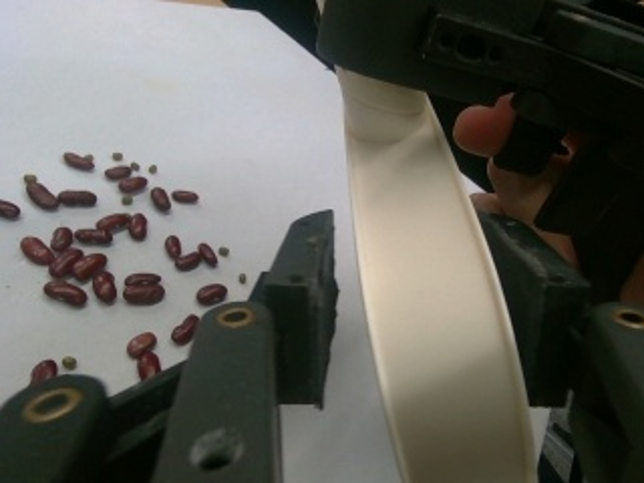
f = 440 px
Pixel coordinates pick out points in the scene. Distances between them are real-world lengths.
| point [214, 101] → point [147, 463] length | 335 mm |
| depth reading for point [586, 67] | 75 mm |
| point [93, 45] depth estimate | 345 mm |
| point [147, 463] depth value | 66 mm |
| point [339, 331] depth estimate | 244 mm |
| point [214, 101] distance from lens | 361 mm |
